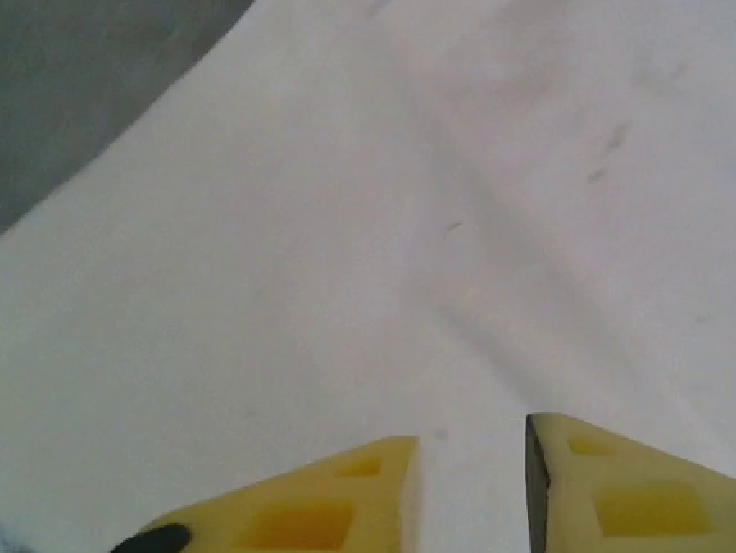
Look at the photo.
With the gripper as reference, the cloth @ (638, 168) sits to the right.
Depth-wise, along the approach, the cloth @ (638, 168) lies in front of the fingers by 12.2 cm.
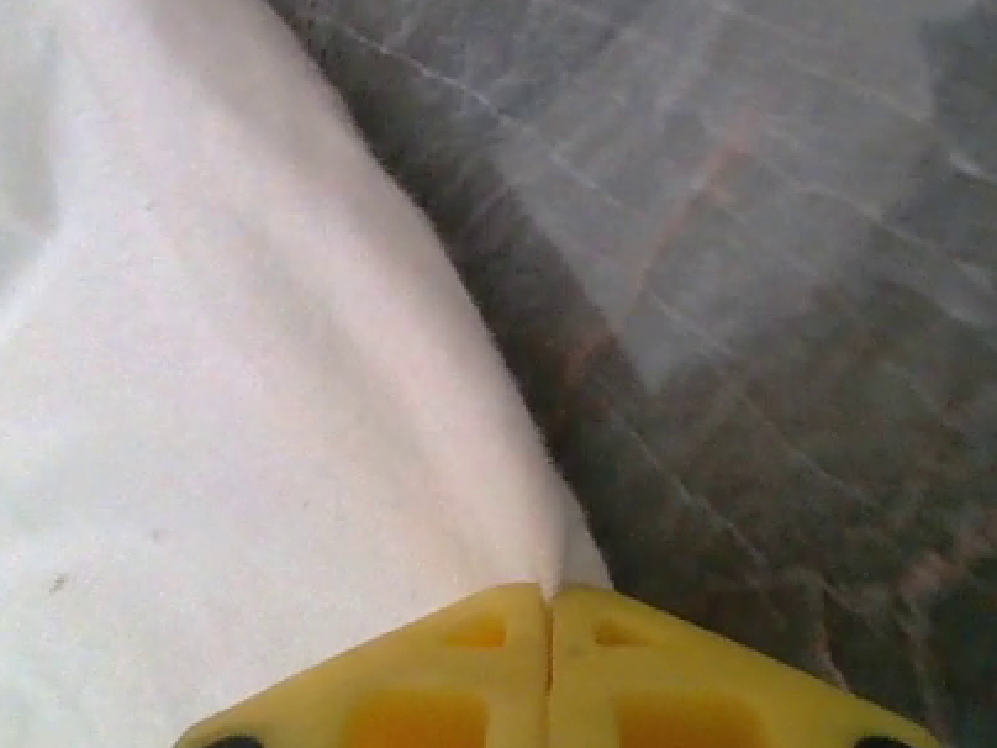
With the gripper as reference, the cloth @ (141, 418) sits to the left.
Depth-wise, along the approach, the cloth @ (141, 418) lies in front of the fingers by 3.4 cm.
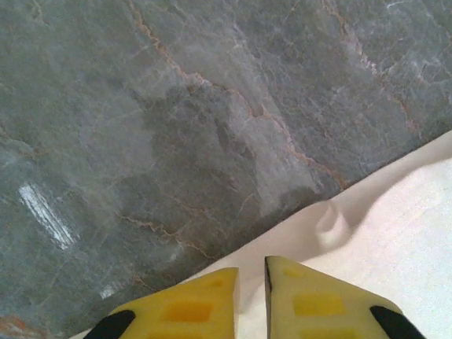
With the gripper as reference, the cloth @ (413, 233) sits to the right.
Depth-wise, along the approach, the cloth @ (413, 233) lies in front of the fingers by 4.4 cm.
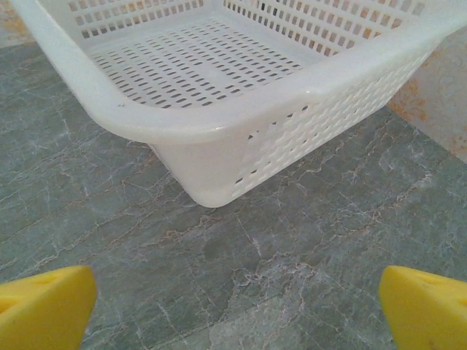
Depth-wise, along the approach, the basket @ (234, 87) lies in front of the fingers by 21.2 cm.
